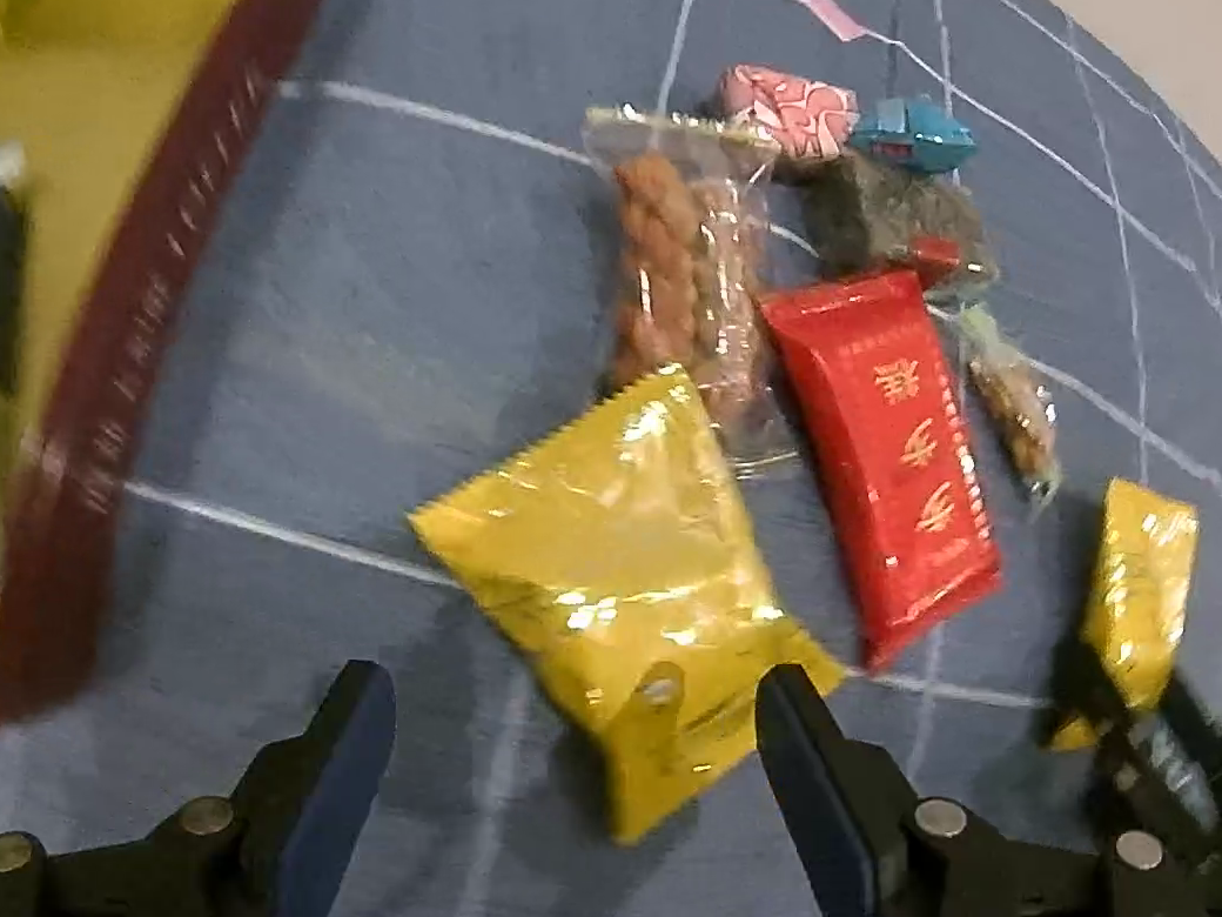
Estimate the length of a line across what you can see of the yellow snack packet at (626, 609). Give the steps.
Physical size ≈ 5.9 cm
Opposite edges: (536, 669), (751, 529)
Size in pixels = √((751 − 536)² + (669 − 529)²) = 257 px
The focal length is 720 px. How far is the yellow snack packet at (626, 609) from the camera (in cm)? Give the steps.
Distance from the camera = focal length × physical size ÷ size in pixels = 720 × 5.9 ÷ 257 = 16.5 cm
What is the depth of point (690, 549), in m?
0.161
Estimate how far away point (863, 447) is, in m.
0.181
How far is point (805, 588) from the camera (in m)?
0.190
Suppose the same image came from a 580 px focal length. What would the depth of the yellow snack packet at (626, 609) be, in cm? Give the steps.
Distance from the camera = focal length × physical size ÷ size in pixels = 580 × 5.9 ÷ 257 = 13.3 cm
